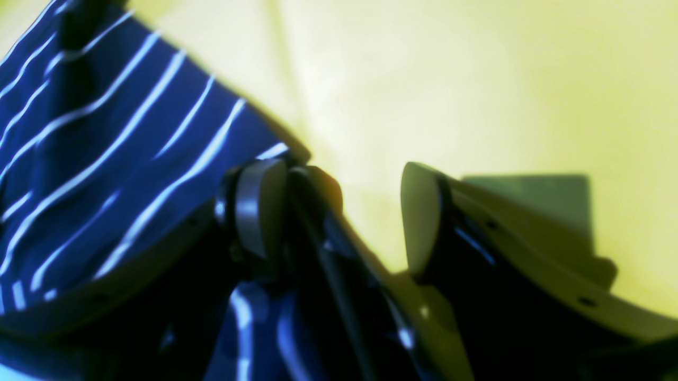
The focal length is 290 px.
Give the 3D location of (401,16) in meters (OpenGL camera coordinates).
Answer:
(0.027, 0.075, -0.125)

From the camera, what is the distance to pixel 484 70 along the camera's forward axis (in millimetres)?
116

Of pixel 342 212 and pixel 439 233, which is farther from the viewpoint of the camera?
pixel 342 212

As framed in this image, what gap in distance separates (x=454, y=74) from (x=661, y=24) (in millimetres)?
74

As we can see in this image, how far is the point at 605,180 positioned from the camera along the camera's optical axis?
4.07 inches

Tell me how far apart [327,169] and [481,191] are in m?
0.06

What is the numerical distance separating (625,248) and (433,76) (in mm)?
93

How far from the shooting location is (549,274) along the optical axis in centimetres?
5.9

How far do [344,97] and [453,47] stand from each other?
49 mm

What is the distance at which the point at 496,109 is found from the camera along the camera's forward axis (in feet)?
0.37

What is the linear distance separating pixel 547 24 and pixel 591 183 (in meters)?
0.06

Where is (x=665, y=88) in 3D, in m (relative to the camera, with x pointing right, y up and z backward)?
(0.116, 0.037, -0.101)

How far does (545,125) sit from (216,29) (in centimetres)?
15.5

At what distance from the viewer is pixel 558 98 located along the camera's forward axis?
0.357 ft

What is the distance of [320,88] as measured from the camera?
130 mm

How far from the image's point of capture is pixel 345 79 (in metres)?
0.13

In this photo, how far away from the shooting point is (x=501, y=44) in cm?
11.5

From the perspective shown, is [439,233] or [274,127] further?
[274,127]

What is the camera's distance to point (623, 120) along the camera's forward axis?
4.08 inches

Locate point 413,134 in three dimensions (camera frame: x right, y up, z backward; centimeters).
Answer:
(3.0, 2.3, -12.0)
